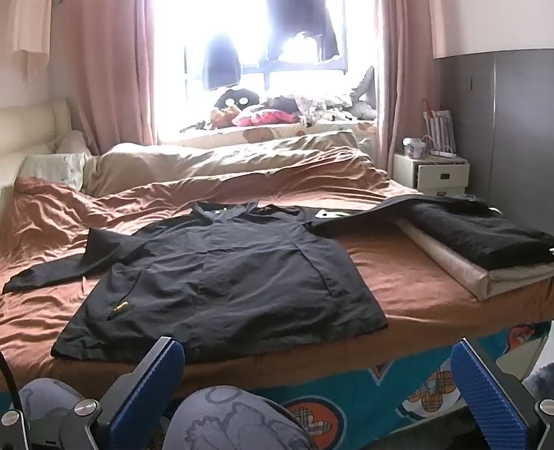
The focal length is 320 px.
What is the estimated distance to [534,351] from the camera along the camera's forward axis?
21.03 inches

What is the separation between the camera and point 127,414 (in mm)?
76

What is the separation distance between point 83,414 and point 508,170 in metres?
2.092

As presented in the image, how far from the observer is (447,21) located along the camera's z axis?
1.701 m

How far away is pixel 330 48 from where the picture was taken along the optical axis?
7.137 feet

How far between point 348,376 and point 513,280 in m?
0.348

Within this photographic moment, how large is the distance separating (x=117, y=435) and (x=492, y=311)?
597mm

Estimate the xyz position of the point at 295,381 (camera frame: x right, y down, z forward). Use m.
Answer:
(0.023, 0.239, 0.454)

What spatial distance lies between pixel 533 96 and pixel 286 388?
1.859 m

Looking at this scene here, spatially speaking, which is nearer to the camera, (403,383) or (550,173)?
(403,383)

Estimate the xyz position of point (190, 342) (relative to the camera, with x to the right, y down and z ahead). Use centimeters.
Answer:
(-13.1, 16.8, 44.1)

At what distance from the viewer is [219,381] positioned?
43.8 centimetres

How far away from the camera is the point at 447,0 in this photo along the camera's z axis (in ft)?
5.389

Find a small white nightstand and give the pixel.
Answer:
(440, 172)

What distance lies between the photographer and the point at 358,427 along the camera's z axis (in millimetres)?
491

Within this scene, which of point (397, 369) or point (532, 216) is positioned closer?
point (397, 369)

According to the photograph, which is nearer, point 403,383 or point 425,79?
point 403,383

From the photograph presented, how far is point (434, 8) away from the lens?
166.5 cm
